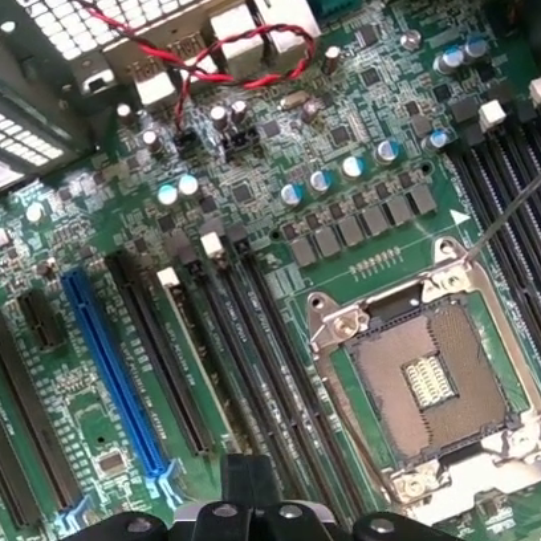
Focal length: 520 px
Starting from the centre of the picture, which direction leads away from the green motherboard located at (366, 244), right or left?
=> left
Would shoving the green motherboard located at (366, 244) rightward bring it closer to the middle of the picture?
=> no
